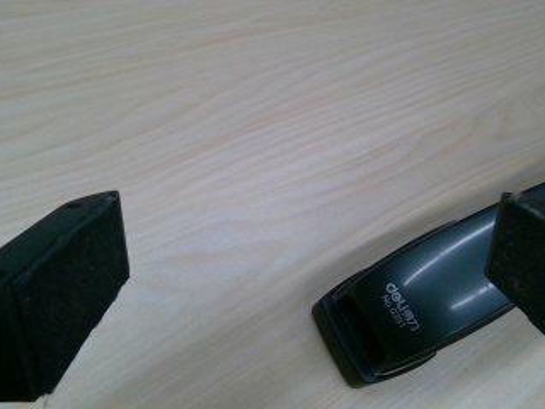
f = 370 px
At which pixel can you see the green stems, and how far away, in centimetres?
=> I don't see the green stems anywhere in the frame.
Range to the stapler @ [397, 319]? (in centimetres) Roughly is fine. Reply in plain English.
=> It's roughly 16 centimetres from the lens.
